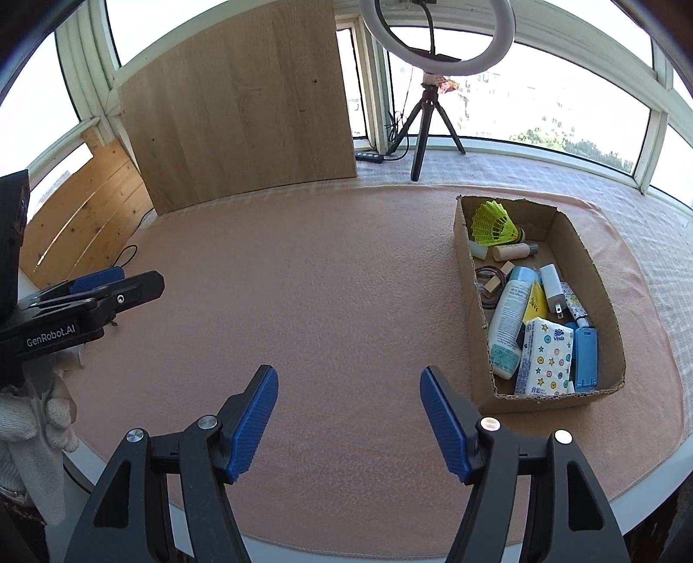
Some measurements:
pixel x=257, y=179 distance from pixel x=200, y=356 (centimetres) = 39
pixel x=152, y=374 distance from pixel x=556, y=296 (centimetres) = 52
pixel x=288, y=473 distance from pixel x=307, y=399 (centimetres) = 8
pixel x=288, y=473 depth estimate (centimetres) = 21
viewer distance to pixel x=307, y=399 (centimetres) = 25
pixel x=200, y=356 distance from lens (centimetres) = 30
